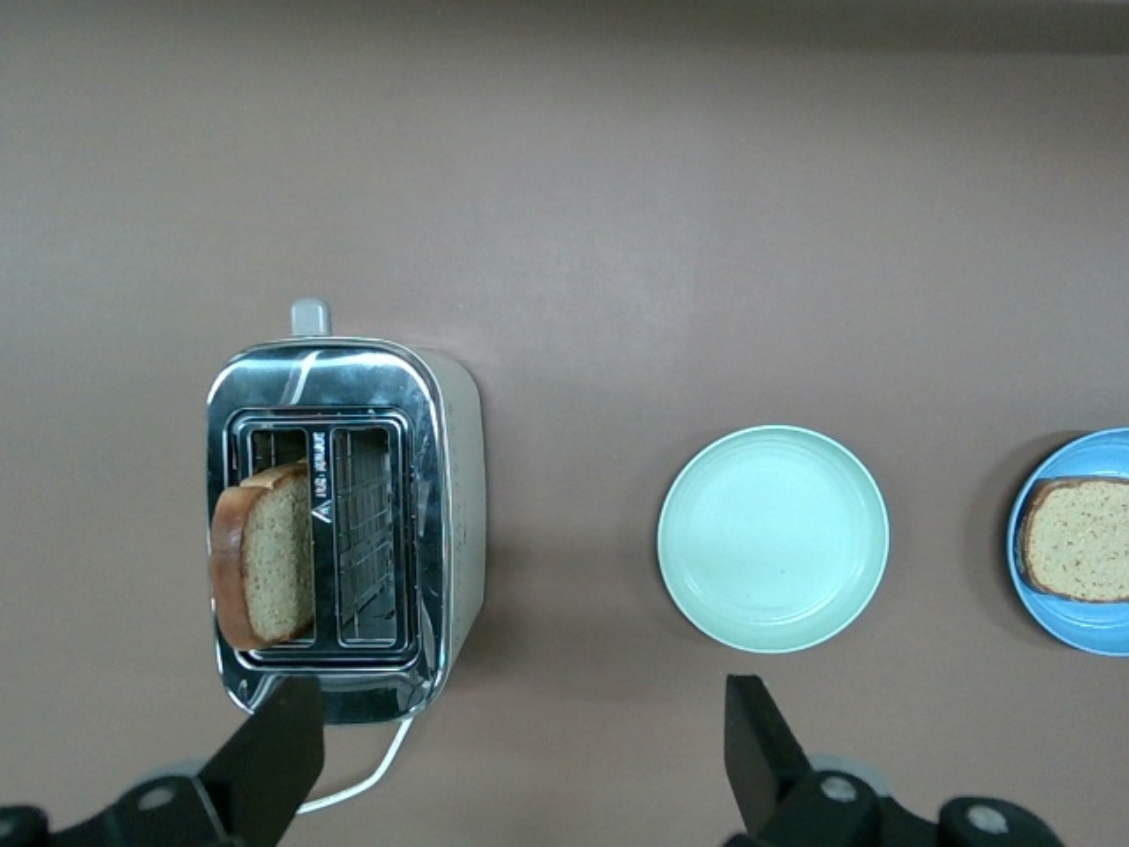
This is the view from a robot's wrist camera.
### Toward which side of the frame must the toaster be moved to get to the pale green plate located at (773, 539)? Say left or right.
right

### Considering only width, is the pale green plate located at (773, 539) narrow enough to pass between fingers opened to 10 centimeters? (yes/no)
no

